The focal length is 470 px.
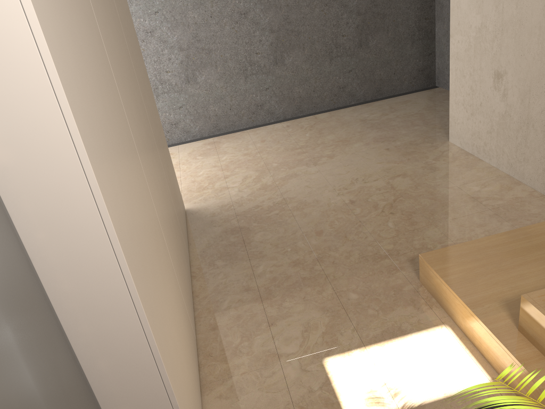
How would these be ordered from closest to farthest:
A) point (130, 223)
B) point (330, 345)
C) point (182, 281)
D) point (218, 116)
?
1. point (130, 223)
2. point (330, 345)
3. point (182, 281)
4. point (218, 116)

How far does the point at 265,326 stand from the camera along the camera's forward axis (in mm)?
2447

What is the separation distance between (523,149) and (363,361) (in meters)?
2.03

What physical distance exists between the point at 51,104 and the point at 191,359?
4.52 feet

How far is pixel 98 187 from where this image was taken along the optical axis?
3.83 ft

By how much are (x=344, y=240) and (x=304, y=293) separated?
563mm

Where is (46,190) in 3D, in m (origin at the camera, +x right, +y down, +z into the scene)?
(-0.55, -0.03, 1.15)

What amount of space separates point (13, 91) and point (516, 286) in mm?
2103

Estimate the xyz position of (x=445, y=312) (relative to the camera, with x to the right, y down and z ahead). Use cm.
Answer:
(85, 53, 232)

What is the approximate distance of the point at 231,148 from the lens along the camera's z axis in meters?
4.97

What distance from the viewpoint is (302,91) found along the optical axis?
18.0 ft

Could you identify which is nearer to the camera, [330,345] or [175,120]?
[330,345]

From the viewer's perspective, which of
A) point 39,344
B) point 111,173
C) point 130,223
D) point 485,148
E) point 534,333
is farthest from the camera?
point 485,148

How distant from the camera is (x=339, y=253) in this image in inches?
115

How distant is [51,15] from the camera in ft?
3.63

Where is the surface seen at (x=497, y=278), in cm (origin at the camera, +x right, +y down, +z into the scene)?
(105, 35, 221)

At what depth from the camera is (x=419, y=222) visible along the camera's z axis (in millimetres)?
3090

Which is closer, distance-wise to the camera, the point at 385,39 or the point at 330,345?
the point at 330,345

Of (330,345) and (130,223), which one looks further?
(330,345)

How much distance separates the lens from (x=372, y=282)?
8.60 ft

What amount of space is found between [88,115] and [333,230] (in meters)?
2.17

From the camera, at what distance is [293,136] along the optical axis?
5.00 metres

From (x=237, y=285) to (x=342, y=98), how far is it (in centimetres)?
347
